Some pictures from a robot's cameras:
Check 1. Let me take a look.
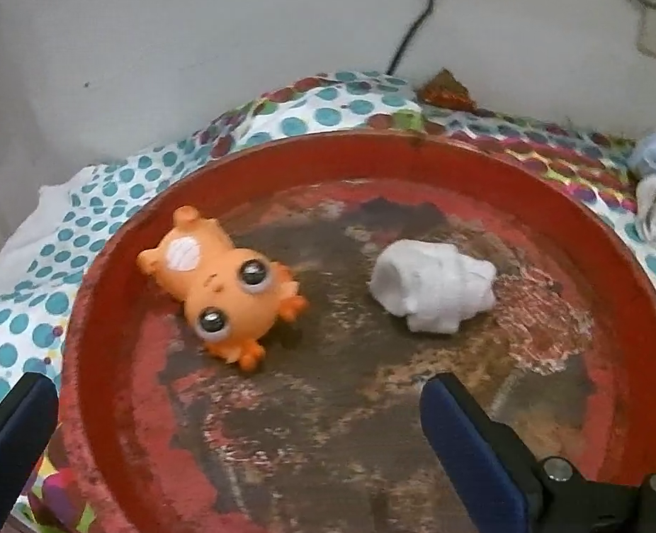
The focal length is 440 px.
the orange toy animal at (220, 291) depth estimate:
7.7 in
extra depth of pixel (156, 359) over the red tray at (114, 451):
1.8 in
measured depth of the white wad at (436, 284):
8.5 in
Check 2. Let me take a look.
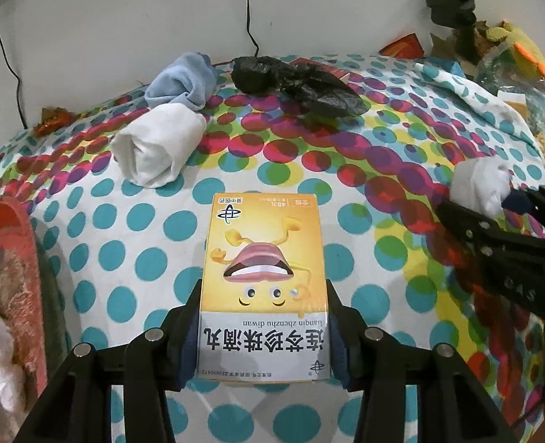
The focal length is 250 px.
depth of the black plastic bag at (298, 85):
7.7 in
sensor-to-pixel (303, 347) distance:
3.3 in
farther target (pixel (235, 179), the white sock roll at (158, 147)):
pixel (235, 179)
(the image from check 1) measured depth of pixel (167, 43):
18.9 in
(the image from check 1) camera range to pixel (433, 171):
12.7 in
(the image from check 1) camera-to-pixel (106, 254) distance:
8.4 in
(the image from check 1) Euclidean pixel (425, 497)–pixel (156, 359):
5.9 in
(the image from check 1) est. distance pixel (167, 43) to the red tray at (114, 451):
19.6 in
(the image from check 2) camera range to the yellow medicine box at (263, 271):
3.9 in
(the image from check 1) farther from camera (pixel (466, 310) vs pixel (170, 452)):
pixel (466, 310)
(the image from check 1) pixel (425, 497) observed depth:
6.6 in
